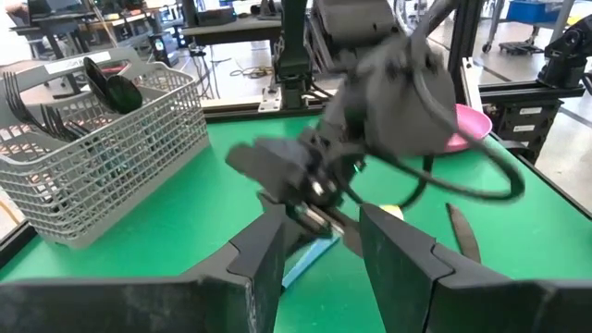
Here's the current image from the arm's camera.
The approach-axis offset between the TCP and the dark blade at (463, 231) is 20 centimetres.
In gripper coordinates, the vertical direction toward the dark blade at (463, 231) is down.
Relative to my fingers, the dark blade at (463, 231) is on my right.
